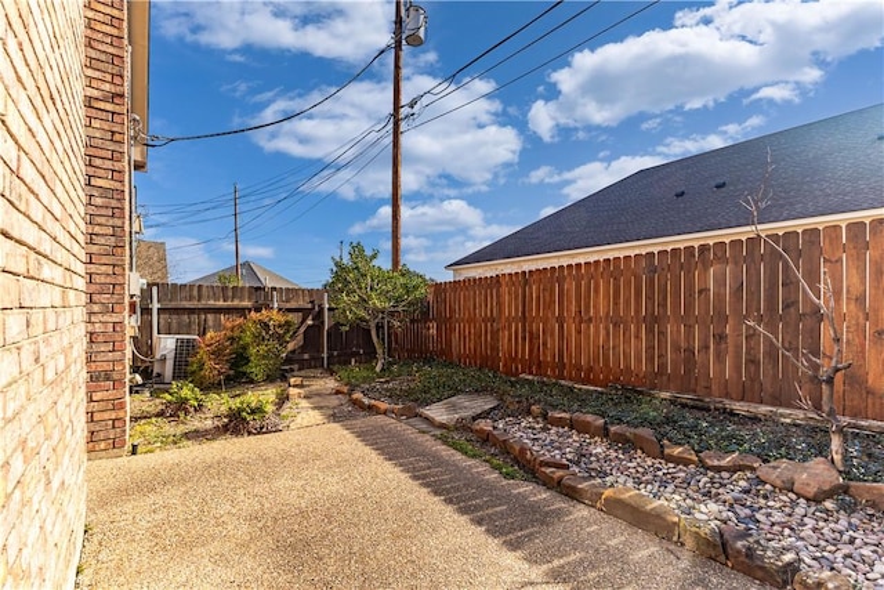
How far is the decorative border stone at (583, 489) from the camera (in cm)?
301.4
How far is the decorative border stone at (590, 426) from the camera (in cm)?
410.5
